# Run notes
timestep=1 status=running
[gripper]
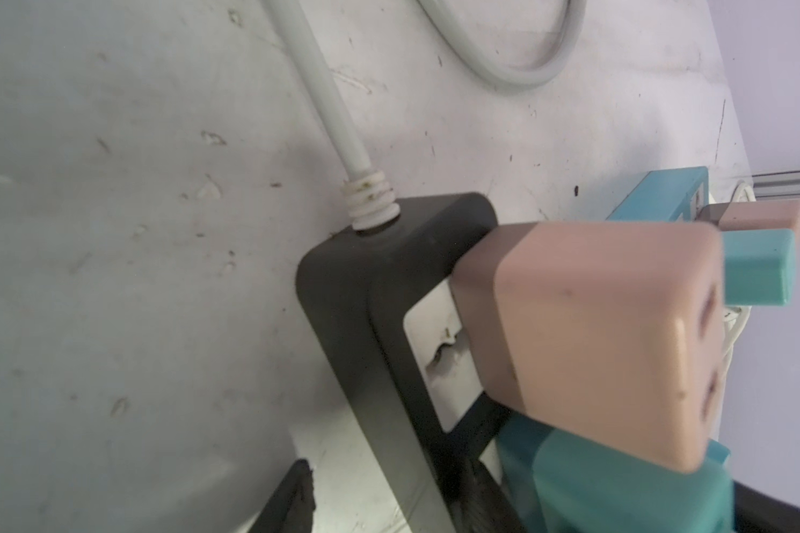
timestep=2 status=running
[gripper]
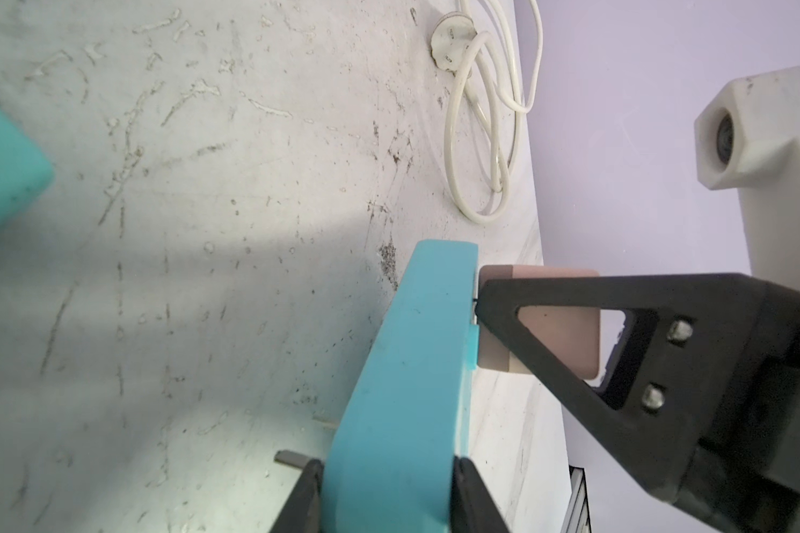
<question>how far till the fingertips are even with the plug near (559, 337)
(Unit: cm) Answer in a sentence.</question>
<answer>The approach-axis offset between the TCP and the plug near (559, 337) is 5.1 cm.</answer>
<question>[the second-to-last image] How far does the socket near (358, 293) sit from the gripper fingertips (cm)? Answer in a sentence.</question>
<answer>The socket near (358, 293) sits 5.1 cm from the gripper's fingertips.</answer>
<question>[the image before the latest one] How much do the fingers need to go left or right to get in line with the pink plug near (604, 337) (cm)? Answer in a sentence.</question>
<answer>The TCP must translate sideways to align with the pink plug near (604, 337), by 3.8 cm to the right.</answer>
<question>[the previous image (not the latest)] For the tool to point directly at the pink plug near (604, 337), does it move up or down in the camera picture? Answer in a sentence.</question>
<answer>To point straight at the pink plug near (604, 337), the robot's hand shifts in its camera picture up.</answer>
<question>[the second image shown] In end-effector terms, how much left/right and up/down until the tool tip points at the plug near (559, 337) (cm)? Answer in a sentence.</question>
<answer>For the TCP to aim directly at the plug near (559, 337), the required in-plane correction is 6.6 cm to the right and 0.6 cm up.</answer>
